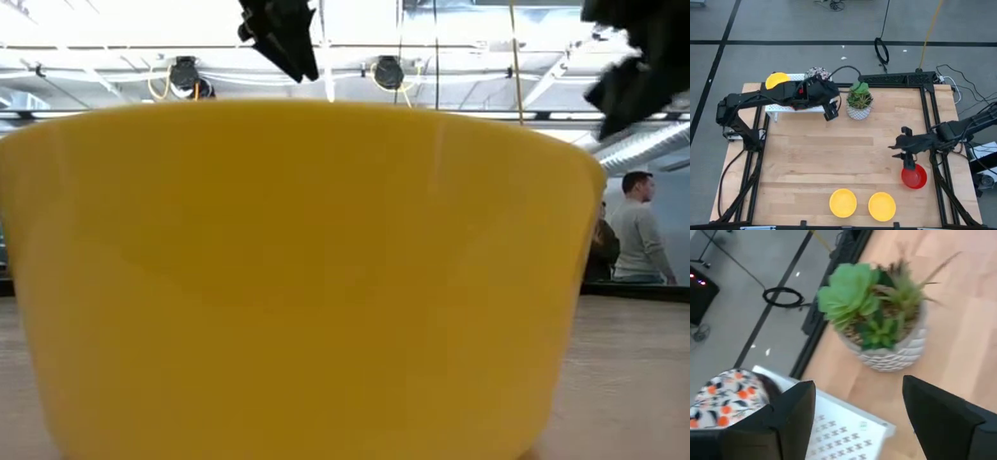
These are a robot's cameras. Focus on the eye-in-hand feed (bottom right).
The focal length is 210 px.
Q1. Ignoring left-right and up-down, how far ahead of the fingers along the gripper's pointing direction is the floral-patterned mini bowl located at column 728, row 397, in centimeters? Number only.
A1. 11.5

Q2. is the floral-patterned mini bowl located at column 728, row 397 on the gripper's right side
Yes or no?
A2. No.

